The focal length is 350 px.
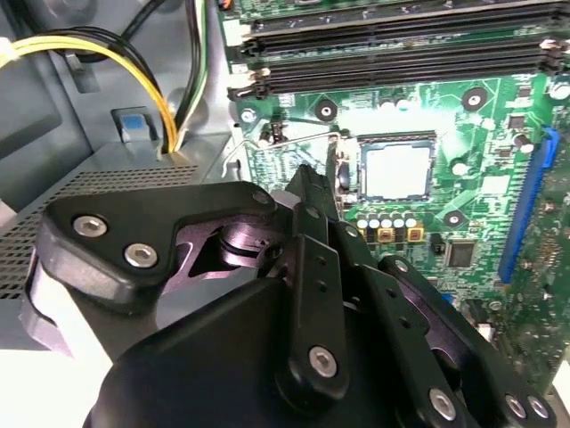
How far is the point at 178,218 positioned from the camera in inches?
3.42

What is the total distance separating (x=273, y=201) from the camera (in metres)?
0.118

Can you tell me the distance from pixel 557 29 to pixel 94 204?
0.197 m

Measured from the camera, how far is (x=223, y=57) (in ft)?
0.622

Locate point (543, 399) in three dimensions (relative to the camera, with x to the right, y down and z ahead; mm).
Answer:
(64, 46, 86)

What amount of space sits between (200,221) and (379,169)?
135 millimetres

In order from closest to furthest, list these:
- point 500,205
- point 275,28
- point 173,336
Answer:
point 173,336, point 275,28, point 500,205

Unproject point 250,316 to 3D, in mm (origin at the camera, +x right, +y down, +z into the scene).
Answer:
(-7, 22, 75)

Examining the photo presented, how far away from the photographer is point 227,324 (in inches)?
2.75

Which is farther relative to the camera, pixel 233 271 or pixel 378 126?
pixel 378 126

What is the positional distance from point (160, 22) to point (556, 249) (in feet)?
0.772

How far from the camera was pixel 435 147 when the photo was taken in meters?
0.194

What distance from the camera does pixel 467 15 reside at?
0.508ft

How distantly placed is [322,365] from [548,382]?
197mm

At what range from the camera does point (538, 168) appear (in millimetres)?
183

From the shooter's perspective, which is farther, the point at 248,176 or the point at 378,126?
the point at 248,176

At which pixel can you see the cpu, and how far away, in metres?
[397, 170], 0.200 metres

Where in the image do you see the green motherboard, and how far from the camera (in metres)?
(480,116), 0.183 metres

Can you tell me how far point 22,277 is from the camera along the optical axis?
126 mm
